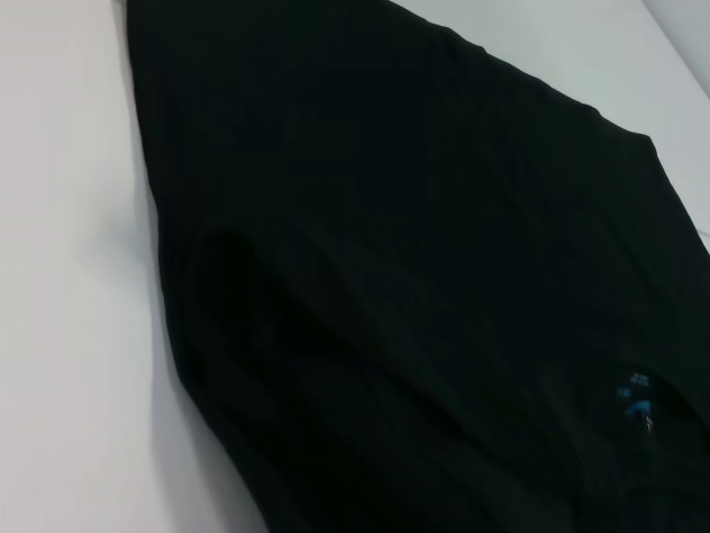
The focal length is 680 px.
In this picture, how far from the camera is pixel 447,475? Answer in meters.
Depth: 0.242 m.

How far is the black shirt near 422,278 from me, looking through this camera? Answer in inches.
I'd estimate 12.6 in.

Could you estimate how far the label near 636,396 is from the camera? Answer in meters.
Depth: 0.377 m.

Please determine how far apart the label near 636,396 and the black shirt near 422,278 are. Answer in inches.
approx 5.9 in

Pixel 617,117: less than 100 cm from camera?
yes

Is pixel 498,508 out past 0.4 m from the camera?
no

